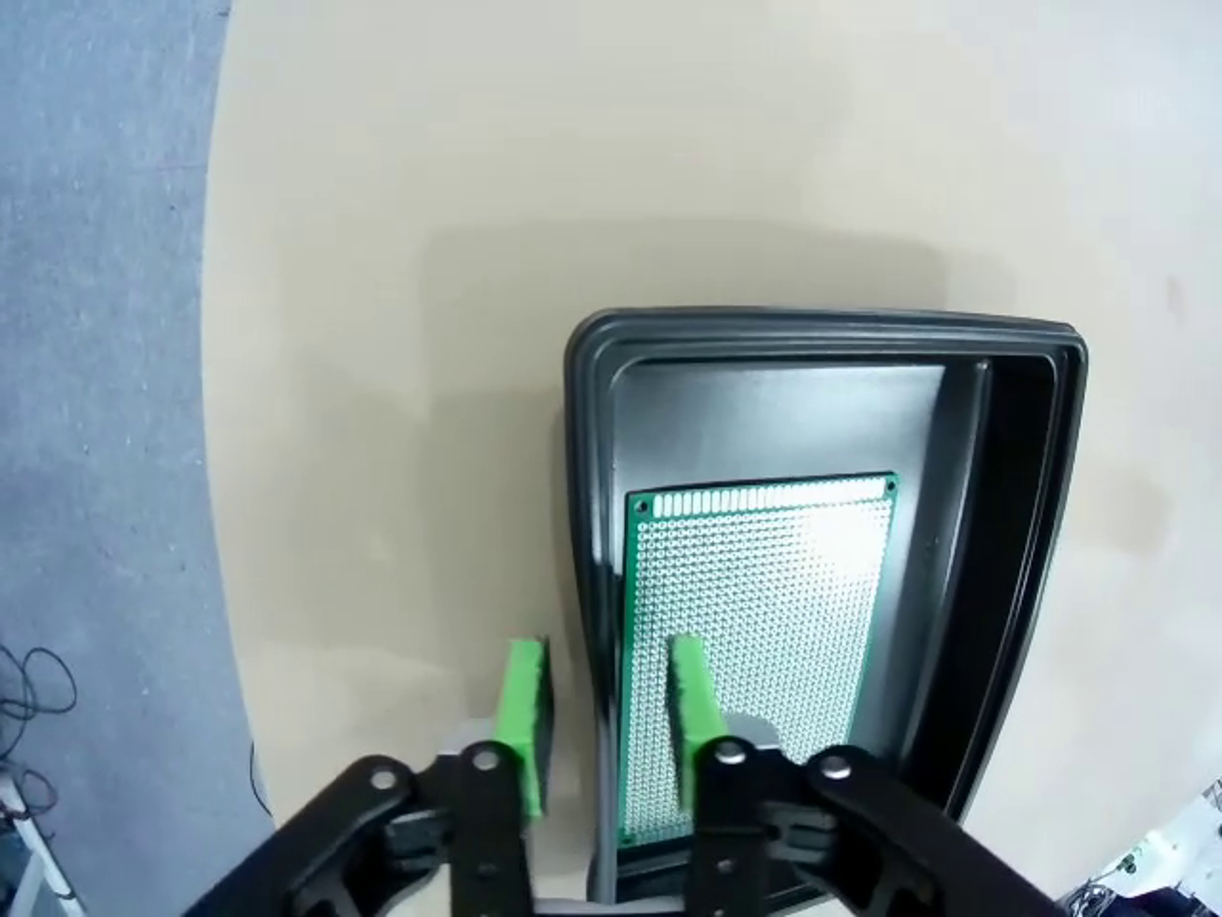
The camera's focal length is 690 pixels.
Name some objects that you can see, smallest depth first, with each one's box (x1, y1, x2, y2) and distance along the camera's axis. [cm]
black plastic tray: [565, 308, 1086, 904]; 17.8 cm
green perforated circuit board: [619, 474, 899, 846]; 17.8 cm

